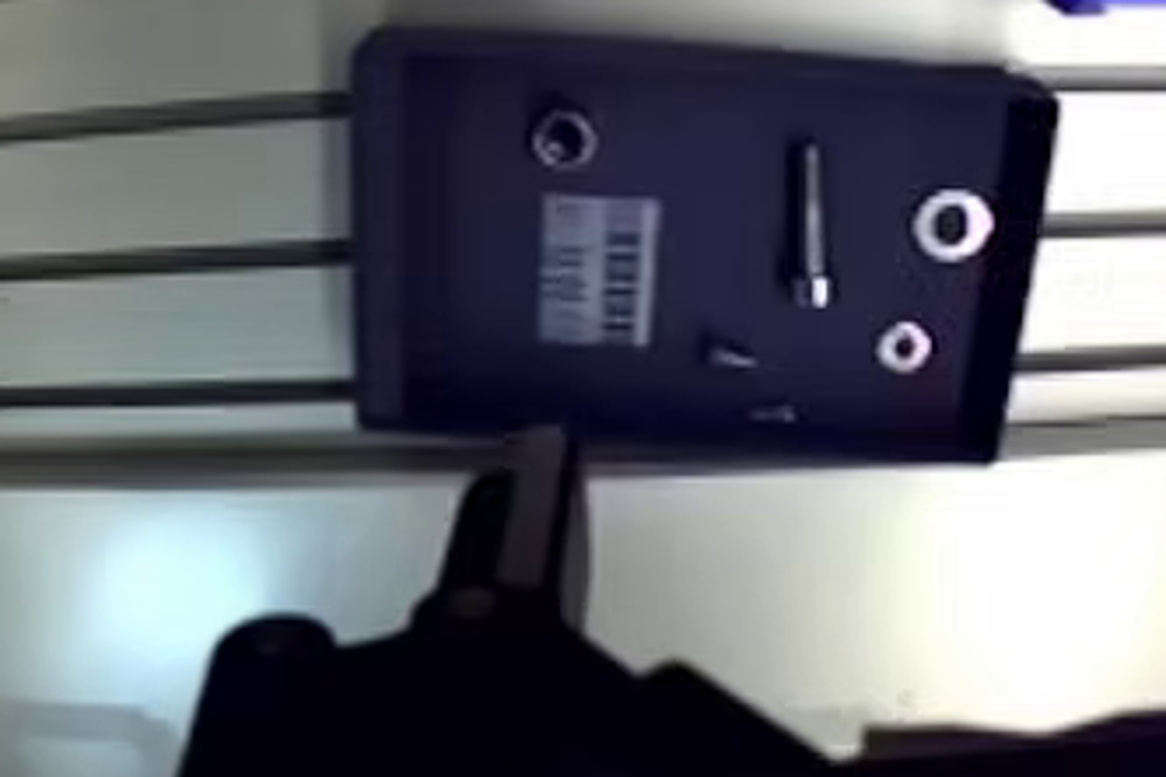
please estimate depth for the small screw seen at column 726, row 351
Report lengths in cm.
Maybe 43.6 centimetres.
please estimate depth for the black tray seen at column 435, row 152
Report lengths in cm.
Maybe 41.3 centimetres.
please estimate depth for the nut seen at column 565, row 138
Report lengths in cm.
Maybe 40.8 centimetres.
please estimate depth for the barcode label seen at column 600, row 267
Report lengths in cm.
Maybe 42.8 centimetres.
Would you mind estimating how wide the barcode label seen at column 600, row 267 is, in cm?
About 3.7 centimetres, judging by the image.
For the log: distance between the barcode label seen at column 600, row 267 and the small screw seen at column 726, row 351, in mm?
49 millimetres or so.
